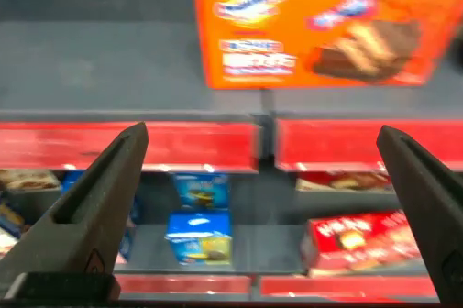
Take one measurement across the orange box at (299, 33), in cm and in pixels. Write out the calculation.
Actual span ≈ 18.4 cm
Edges: (200, 33), (452, 33)
Span in pixels = 452 - 200 = 252 px
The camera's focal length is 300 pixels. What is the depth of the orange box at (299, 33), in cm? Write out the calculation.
Distance from the camera = focal length × actual span / span in pixels = 300 × 18.4 / 252 = 21.9 cm
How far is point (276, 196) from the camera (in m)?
0.65
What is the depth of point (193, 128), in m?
0.23
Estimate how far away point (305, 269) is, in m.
0.55
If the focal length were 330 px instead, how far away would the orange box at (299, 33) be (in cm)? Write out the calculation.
Distance from the camera = focal length × actual span / span in pixels = 330 × 18.4 / 252 = 24.1 cm
